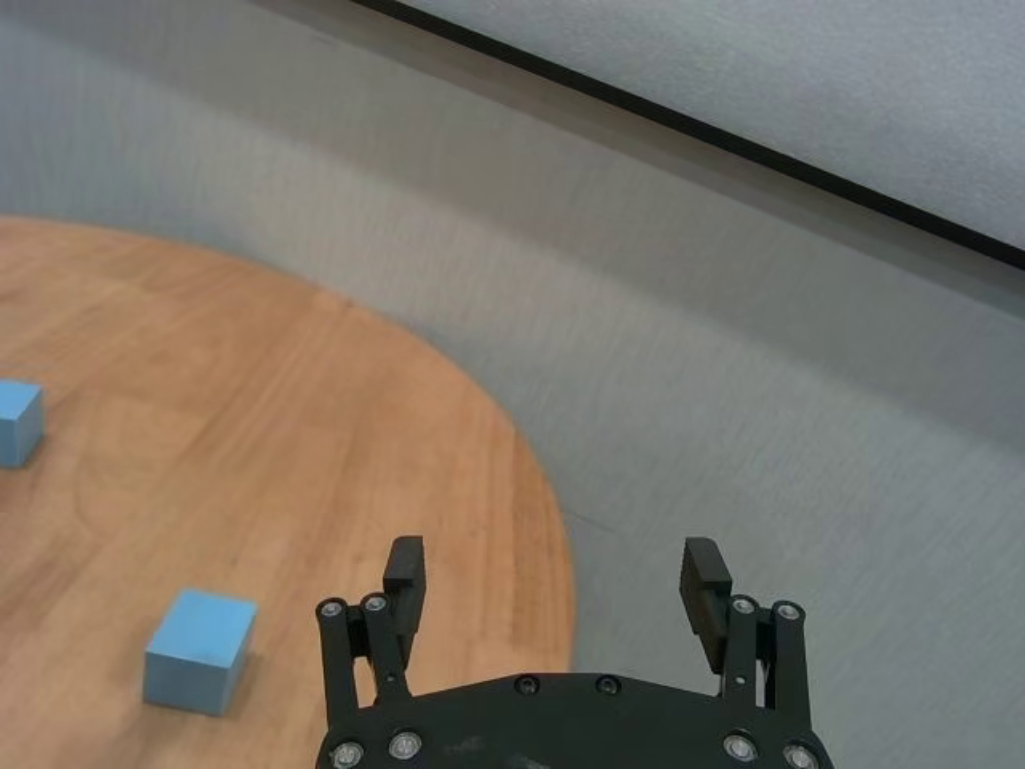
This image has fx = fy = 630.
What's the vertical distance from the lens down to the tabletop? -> 9.9 inches
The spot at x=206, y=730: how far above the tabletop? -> 0.0 inches
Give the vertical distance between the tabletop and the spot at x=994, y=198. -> 10.5 inches
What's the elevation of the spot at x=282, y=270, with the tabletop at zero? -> 0.0 inches
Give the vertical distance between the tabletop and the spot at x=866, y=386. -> 4.4 inches
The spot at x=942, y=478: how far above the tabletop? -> 2.6 inches
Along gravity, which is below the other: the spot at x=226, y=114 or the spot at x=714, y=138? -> The spot at x=226, y=114
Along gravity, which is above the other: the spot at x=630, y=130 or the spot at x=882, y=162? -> The spot at x=882, y=162
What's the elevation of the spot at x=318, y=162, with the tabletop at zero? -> 4.2 inches
